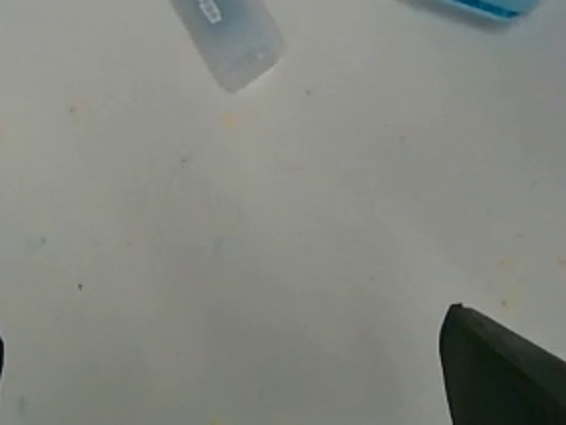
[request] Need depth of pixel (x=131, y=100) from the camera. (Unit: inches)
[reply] 11.9
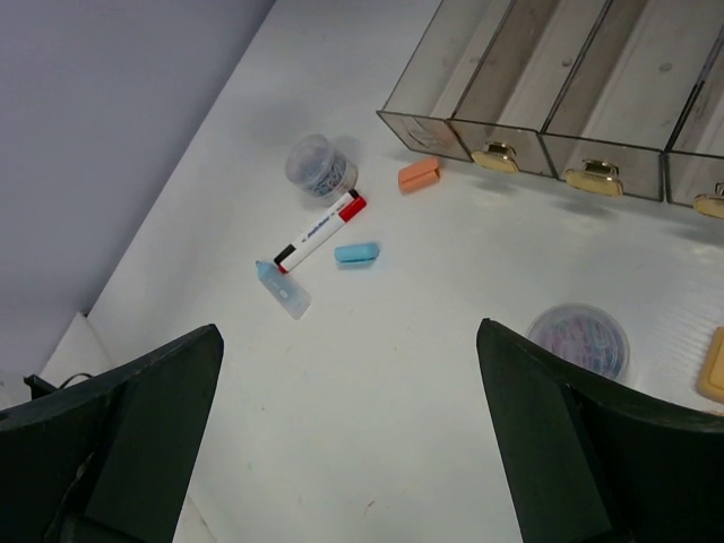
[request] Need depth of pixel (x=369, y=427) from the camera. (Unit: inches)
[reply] 14.8
